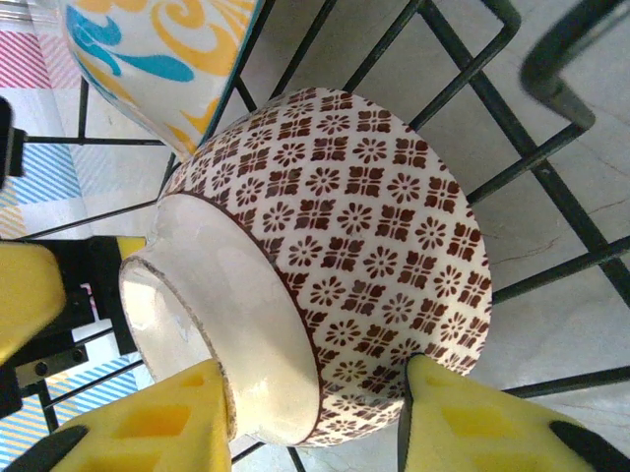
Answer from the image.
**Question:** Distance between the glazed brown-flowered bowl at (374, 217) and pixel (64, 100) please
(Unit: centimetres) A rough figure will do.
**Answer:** About 57 cm.

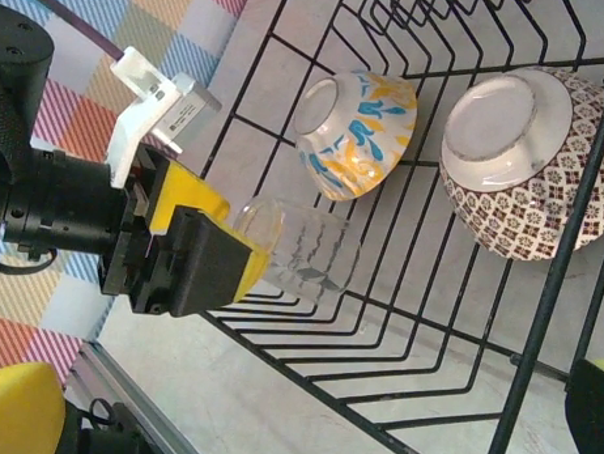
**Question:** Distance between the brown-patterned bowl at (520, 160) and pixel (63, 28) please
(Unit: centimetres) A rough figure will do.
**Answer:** About 73 cm.

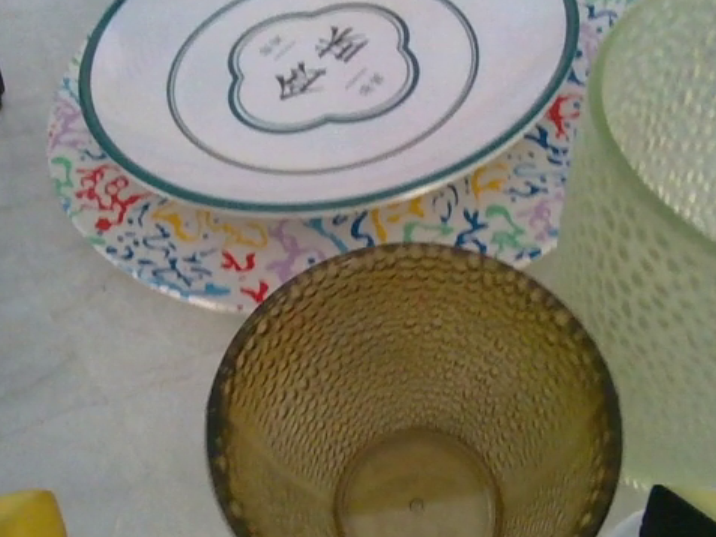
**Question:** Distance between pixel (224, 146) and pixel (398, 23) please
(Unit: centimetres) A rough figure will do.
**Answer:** About 10 cm.

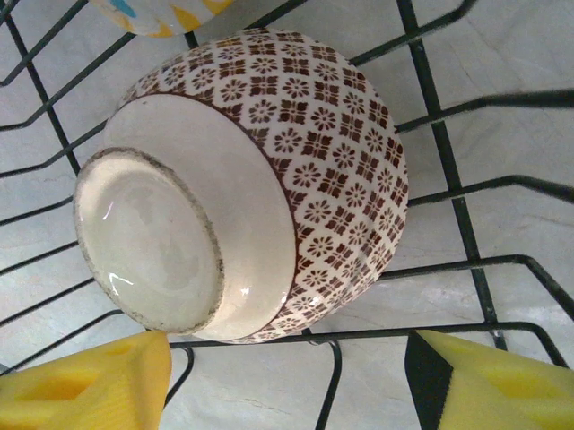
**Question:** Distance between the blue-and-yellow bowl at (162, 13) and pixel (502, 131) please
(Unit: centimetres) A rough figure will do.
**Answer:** About 13 cm.

